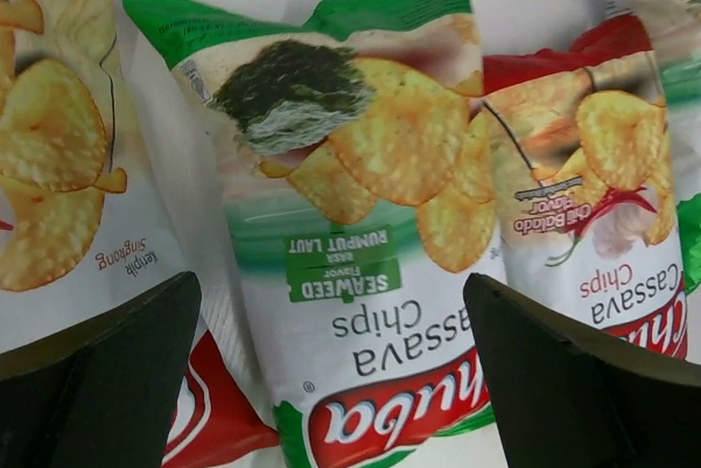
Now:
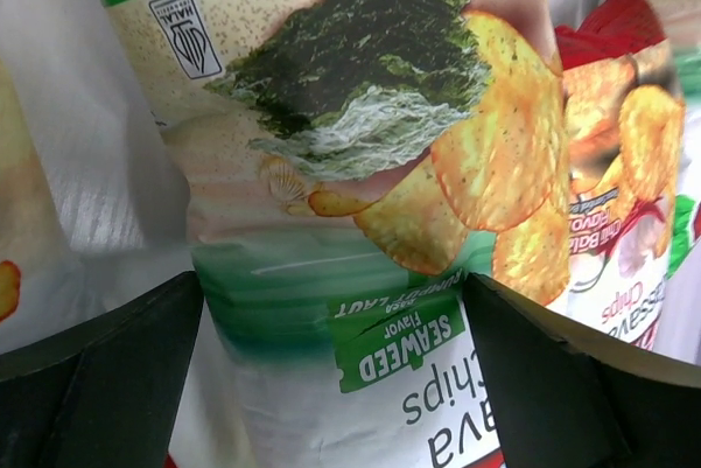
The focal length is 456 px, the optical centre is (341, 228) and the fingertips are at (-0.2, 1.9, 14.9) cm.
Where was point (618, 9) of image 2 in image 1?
[605, 30]
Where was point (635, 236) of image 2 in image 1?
[612, 221]
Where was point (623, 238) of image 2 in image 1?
[596, 221]
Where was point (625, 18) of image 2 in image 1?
[610, 36]
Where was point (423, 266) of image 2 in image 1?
[339, 217]
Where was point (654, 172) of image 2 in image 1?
[630, 164]
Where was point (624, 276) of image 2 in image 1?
[604, 256]
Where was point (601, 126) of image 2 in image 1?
[556, 125]
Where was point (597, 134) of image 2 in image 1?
[553, 132]
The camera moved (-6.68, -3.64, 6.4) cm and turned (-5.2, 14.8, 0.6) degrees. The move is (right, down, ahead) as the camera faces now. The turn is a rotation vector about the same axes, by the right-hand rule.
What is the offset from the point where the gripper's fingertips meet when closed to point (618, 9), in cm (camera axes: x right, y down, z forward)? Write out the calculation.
In image 1: (605, 30)
Lens distortion: small
Without the rotation = (605, 30) rotated by (5.2, -14.8, -0.6) degrees = (471, 1)
Shift in x = 471 − 618 = -147 px
Pixels from centre = 471 − 341 = 130 px
Depth = (focal length × move right − pixels from centre × move ahead) / shift = (456 × (-6.68) − 130 × 6.4) / (-147) = (-3046.08 − 832) / (-147) = -3878.08 / (-147) = 26.4 cm
Right of the camera ≈ 16.3 cm
Down from the camera ≈ -12.8 cm
From the fingertips = (right, down, depth) − fingertips = (16.3, -12.8, 26.4) − (-0.2, 1.9, 14.9) = (16.5, -14.7, 11.5) cm
If I closed now, would that point be between the fingertips? no
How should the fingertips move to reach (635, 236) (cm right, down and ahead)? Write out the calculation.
In image 1: (612, 221)
Lens distortion: small
Without the rotation = (612, 221) rotated by (5.2, -14.8, -0.6) degrees = (472, 180)
Shift in x = 472 − 635 = -163 px
Pixels from centre = 472 − 341 = 131 px
Depth = (focal length × move right − pixels from centre × move ahead) / shift = (456 × (-6.68) − 131 × 6.4) / (-163) = (-3046.08 − 838.4) / (-163) = -3884.48 / (-163) = 23.8 cm
Right of the camera ≈ 15.5 cm
Down from the camera ≈ 0.4 cm
From the fingertips = (right, down, depth) − fingertips = (15.5, 0.4, 23.8) − (-0.2, 1.9, 14.9) = (15.7, -1.5, 8.9) cm
If I closed now, would that point be between the fingertips? no
